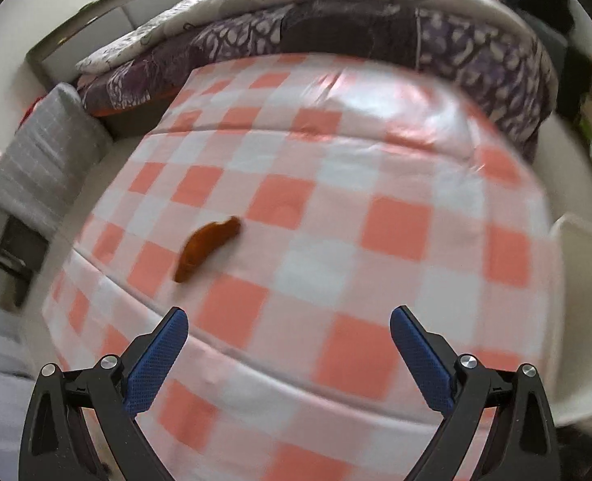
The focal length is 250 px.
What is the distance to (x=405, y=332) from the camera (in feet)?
0.31

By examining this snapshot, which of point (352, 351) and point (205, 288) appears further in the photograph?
point (205, 288)

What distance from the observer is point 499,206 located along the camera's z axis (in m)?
0.19

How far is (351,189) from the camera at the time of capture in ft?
0.76

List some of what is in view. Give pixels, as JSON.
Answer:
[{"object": "white bin", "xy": [587, 300]}]

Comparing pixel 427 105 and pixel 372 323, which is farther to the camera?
pixel 427 105

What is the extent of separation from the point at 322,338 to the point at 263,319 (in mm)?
49

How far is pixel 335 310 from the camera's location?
0.19 metres

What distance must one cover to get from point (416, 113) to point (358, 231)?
19.0cm

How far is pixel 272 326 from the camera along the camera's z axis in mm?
190

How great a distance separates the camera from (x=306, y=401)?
15.8 centimetres

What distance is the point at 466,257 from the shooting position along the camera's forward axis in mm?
177

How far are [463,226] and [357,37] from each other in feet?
1.28

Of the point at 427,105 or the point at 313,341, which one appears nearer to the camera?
the point at 313,341

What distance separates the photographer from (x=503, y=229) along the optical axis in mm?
177

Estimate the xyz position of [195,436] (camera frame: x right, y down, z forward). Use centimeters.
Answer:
(-8.6, 17.0, 15.4)

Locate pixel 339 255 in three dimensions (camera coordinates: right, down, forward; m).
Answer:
(0.036, 0.012, 0.205)

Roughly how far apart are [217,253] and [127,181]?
244 mm
